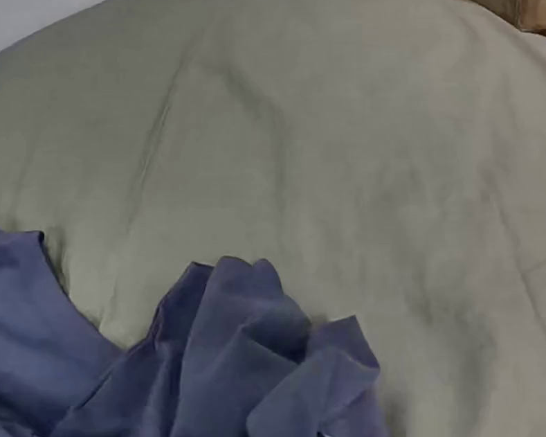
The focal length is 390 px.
**Question:** What's the depth to the spot at pixel (408, 275)?
**Answer:** About 180 mm.

**Question:** How far off is the spot at pixel (89, 172) from whoever took this picture?
**Answer:** About 287 mm.

**Question:** Estimate how far from the lens the spot at pixel (370, 357) is.
**Answer:** About 152 mm.

**Question:** Pick the farther one: the spot at pixel (274, 100) or the spot at pixel (151, 351).
**Answer:** The spot at pixel (274, 100).

**Question:** Say the depth of the spot at pixel (502, 220).
**Answer:** About 192 mm.

**Question:** Estimate the camera's range to the spot at pixel (111, 165).
**Answer:** About 286 mm.

